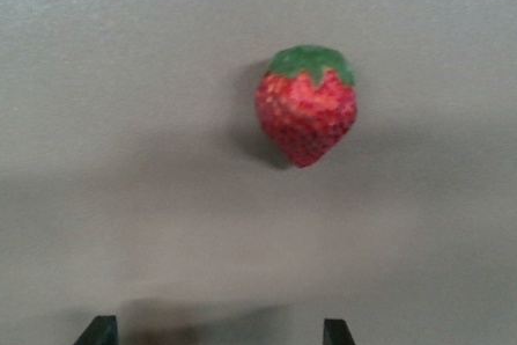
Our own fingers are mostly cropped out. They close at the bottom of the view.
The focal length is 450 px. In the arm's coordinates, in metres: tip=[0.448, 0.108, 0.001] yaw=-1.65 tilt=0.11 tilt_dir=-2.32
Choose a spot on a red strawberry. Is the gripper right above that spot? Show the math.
Red strawberry: at (304, 95)
Where the gripper would land: (222, 324)
Error right in the picture ≈ 0.024 m
Error up in the picture ≈ 0.086 m
Picture right, in the arm's axes = (cos(yaw), sin(yaw)) = (cos(-1.65), sin(-1.65)) = (-0.079, -0.997)
Picture up, in the arm's axes = (-sin(yaw), cos(yaw)) = (0.997, -0.079)
Move = error right × picture right + error up × picture up = 0.024 × (-0.079, -0.997) + 0.086 × (0.997, -0.079) = (0.084, -0.031) m
Target = tip + move = (0.448, 0.108) + (0.084, -0.031) = (0.532, 0.077) m
Distance to move = √(0.084² + (-0.031)²) = 0.090 m
Lined up (within 0.02 m)? 0.090 ≥ 0.02, so no
